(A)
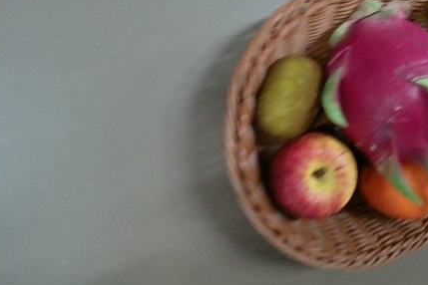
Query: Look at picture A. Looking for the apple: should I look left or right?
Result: right
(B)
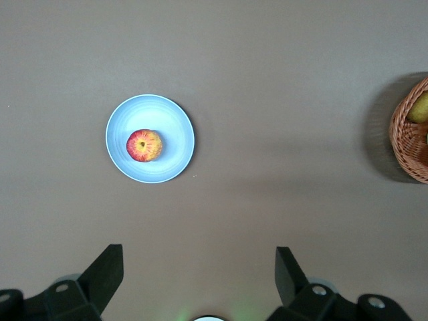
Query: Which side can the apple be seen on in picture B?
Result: left
